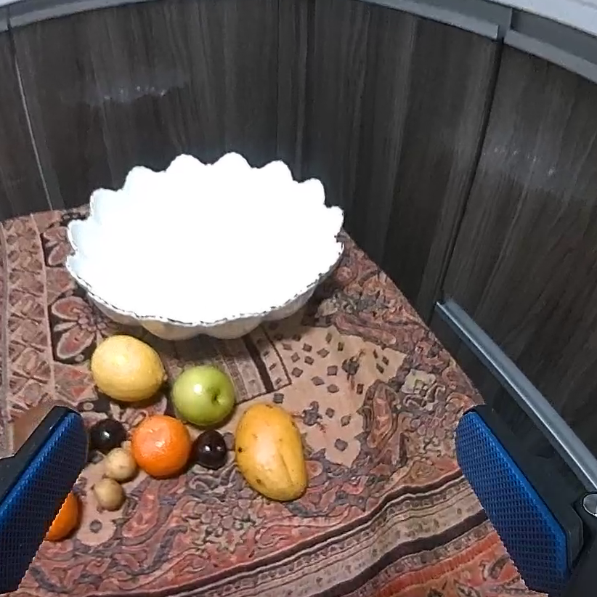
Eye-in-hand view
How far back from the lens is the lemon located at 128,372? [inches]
It's 13.4 in away.

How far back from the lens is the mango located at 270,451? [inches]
It's 11.8 in away.

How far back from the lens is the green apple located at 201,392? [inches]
It's 13.1 in away.

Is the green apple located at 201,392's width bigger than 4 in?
no

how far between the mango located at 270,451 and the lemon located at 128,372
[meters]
It comes to 0.128 m.

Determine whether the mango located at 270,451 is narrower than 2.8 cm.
no

